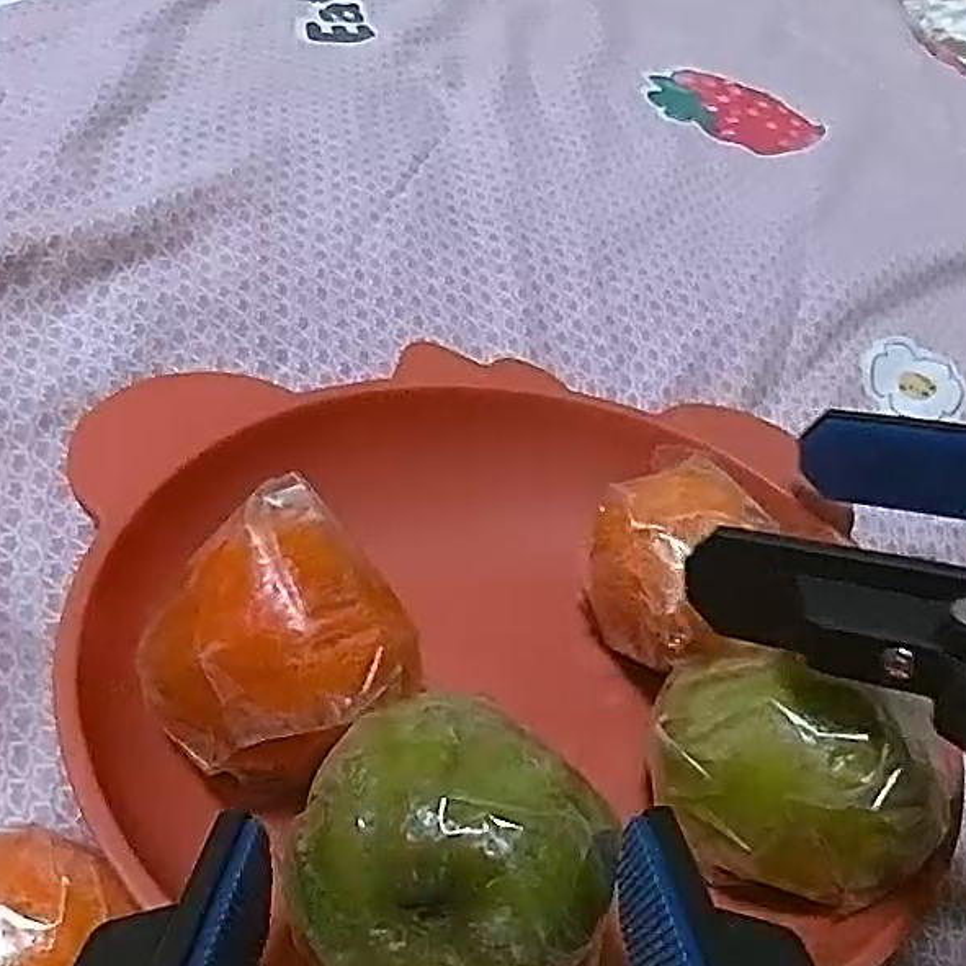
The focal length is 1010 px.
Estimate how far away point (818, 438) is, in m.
0.18
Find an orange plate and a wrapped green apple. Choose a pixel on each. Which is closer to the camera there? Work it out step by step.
Orange plate: at (440, 468), depth ≈ 19.3 cm
Wrapped green apple: at (453, 863), depth ≈ 11.6 cm
Depths: 11.6 < 19.3
Closer to the camera: wrapped green apple
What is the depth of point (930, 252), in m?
0.28
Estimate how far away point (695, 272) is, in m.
0.25
